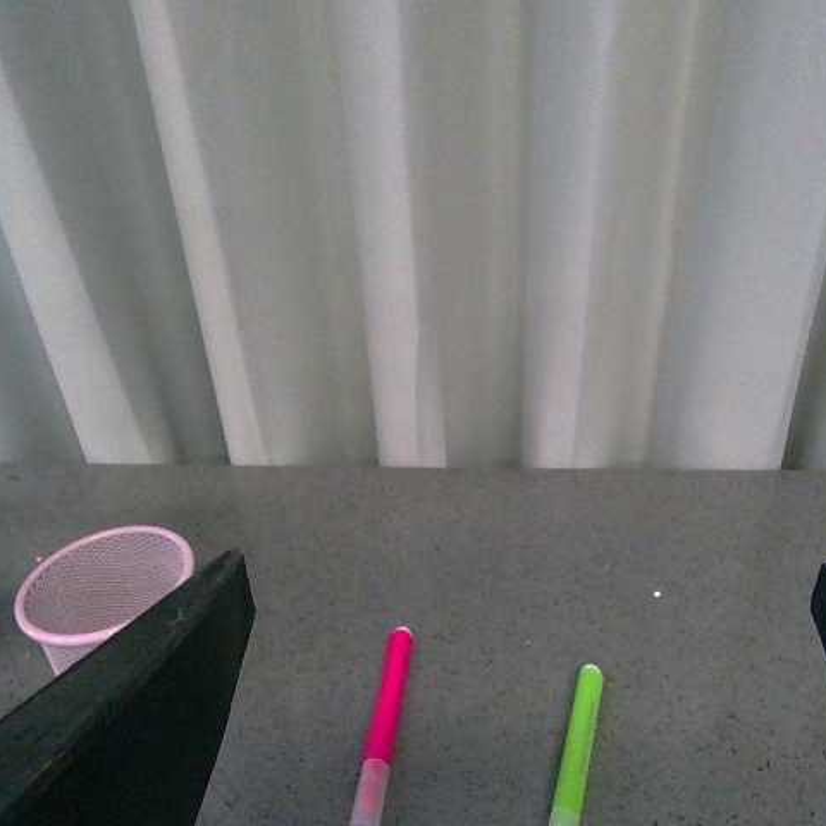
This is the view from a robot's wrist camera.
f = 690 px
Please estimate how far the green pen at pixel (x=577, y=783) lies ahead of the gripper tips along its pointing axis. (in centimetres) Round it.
14 cm.

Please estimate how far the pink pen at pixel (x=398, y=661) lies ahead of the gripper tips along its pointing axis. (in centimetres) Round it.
22 cm.

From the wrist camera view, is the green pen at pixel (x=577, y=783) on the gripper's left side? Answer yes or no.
No.

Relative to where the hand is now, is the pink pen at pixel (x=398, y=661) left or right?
Left.

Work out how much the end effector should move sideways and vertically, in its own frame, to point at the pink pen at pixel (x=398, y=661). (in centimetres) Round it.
Left by 5 cm, down by 28 cm.

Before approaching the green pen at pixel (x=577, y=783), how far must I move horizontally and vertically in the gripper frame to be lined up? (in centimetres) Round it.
Right by 5 cm, down by 28 cm.

